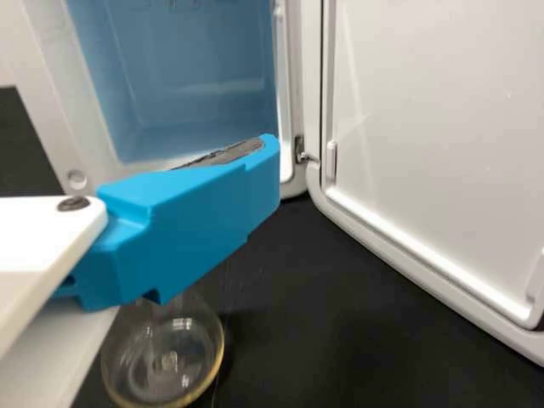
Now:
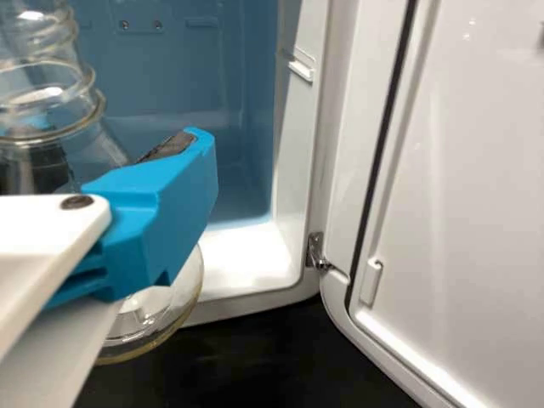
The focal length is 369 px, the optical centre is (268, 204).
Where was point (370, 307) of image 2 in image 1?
[334, 182]
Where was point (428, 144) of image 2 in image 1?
[346, 46]
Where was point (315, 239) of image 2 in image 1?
[299, 142]
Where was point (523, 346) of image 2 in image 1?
[408, 173]
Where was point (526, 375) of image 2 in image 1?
[413, 194]
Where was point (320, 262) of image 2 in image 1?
[302, 156]
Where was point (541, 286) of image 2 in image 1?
[408, 125]
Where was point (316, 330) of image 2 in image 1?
[306, 212]
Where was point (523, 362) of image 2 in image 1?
[410, 186]
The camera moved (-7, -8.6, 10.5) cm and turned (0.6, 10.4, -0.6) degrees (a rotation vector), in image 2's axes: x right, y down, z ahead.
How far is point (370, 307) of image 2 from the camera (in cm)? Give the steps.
In image 1: (334, 182)
Lens distortion: small
With the camera's turn undone = (334, 182) rotated by (-0.6, -10.4, 0.6) degrees = (267, 187)
Shift in y = 187 - 307 = -120 px
Pixels from centre = 187 - 204 = -17 px
Depth = (focal length × move down - pixels from centre × move ahead) / shift = (369 × (-8.6) - (-17) × 10.5) / (-120) = (-3173.4 - (-178.5)) / (-120) = -2994.9 / (-120) = 25.0 cm
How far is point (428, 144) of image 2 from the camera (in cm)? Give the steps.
In image 1: (346, 46)
Lens distortion: small
With the camera's turn undone = (346, 46) rotated by (-0.6, -10.4, 0.6) degrees = (279, 54)
Shift in x = 279 - 428 = -149 px
Pixels from centre = 279 - 268 = 11 px
Depth = (focal length × move right - pixels from centre × move ahead) / shift = (369 × (-7) - 11 × 10.5) / (-149) = (-2583 - 115.5) / (-149) = -2698.5 / (-149) = 18.1 cm
